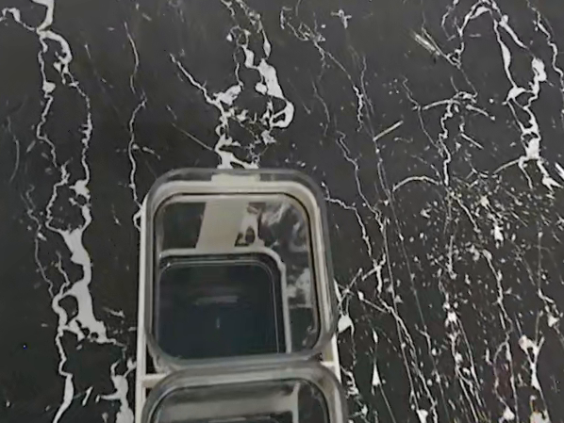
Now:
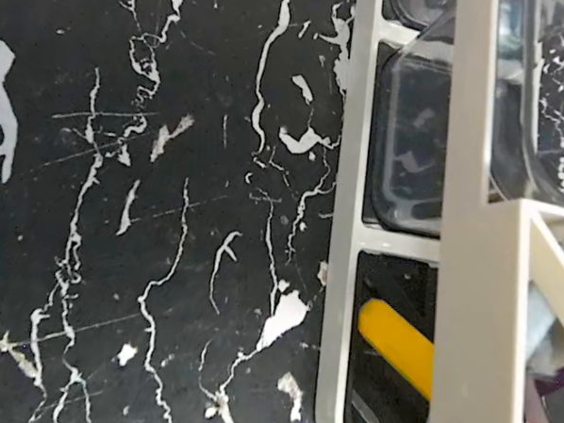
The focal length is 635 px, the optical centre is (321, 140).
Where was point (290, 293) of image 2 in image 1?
out of view
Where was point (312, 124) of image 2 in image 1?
out of view
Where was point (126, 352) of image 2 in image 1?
out of view
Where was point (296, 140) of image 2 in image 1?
out of view
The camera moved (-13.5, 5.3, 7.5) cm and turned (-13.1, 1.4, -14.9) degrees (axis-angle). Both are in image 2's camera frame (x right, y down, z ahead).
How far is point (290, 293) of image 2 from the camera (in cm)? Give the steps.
In image 1: out of view, so can't triangulate
Depth by eye ≈ 23.2 cm
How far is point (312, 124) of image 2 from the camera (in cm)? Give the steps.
In image 1: out of view, so can't triangulate
Depth by eye ≈ 24.8 cm
